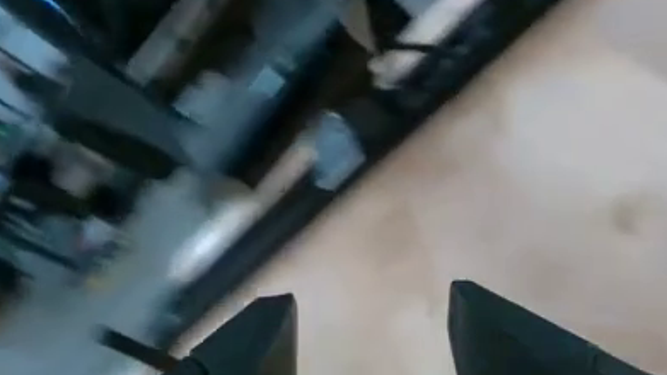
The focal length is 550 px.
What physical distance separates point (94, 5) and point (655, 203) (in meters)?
0.29

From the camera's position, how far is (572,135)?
1.216 ft

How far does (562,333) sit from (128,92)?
15.6cm

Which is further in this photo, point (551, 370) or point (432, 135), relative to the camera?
point (432, 135)

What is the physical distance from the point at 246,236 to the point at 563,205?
373 millimetres

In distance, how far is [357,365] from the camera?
39.7 cm

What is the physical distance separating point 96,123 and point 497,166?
0.30 metres

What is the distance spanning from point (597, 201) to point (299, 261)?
11.45 inches

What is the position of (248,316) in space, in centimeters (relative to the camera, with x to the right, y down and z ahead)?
(-1.4, 2.1, 8.9)

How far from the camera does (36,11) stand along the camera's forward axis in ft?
0.61

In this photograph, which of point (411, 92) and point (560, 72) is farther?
point (411, 92)

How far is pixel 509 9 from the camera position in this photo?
1.530 feet

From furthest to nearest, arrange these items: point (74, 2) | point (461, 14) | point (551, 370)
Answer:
point (461, 14)
point (74, 2)
point (551, 370)

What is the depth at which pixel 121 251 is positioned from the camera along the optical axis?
3982 millimetres

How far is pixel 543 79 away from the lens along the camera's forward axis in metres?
0.42

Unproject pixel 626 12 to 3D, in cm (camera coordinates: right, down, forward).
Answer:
(20.7, -12.3, 39.7)

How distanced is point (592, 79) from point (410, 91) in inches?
6.71

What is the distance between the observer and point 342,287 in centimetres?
46.5

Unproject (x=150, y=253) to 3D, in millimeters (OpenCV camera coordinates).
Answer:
(-1166, 420, 3481)

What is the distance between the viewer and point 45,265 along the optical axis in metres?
4.31

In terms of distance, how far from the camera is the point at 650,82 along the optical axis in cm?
34.8

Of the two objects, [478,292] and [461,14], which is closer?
[478,292]

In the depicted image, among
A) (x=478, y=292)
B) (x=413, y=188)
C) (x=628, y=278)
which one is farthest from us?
(x=413, y=188)
